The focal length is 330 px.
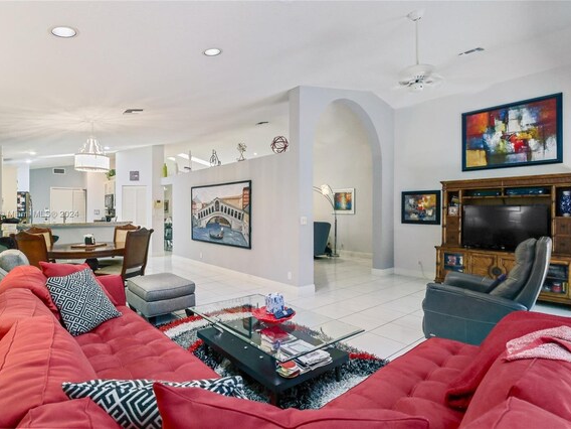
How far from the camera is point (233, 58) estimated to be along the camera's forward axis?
3.71 meters

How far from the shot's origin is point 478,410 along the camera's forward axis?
3.13ft

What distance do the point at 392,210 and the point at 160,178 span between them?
6.16 metres

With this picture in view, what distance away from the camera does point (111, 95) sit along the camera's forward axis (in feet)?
15.0

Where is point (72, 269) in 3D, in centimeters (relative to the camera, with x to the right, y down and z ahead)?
(-175, 45, 267)

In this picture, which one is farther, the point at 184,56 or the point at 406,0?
the point at 184,56

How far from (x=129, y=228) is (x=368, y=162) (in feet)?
17.9

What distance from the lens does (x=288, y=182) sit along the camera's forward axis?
16.8 ft

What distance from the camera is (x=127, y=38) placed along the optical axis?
310 cm

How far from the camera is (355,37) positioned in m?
3.54

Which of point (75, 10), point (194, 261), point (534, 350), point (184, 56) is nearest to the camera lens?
point (534, 350)

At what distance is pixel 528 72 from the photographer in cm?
481

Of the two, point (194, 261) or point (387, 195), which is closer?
point (387, 195)

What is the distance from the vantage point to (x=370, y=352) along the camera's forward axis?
2.89 metres

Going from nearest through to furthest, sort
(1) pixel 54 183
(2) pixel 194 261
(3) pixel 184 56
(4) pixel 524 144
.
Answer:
1. (3) pixel 184 56
2. (4) pixel 524 144
3. (2) pixel 194 261
4. (1) pixel 54 183

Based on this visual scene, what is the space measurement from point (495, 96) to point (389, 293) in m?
3.40

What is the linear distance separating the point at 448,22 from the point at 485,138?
96.3 inches

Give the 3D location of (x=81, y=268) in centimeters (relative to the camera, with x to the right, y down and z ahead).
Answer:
(-169, 45, 269)

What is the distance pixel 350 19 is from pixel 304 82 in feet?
5.30

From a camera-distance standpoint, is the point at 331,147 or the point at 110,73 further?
the point at 331,147

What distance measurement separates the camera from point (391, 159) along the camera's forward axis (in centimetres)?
642

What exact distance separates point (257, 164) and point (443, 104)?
3.32m

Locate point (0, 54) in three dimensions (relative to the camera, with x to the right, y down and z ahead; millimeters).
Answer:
(-2839, -1586, 3204)
